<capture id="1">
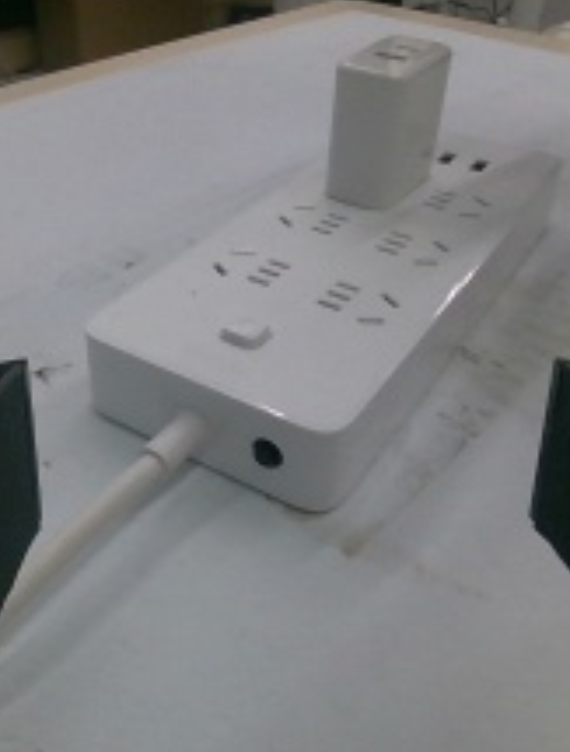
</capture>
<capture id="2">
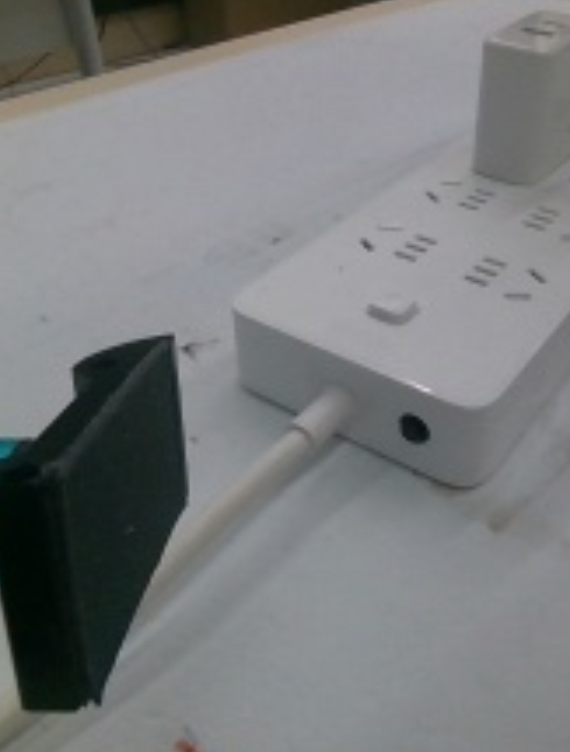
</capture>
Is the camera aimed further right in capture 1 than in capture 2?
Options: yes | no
yes
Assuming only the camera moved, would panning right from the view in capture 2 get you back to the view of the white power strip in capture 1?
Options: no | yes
yes
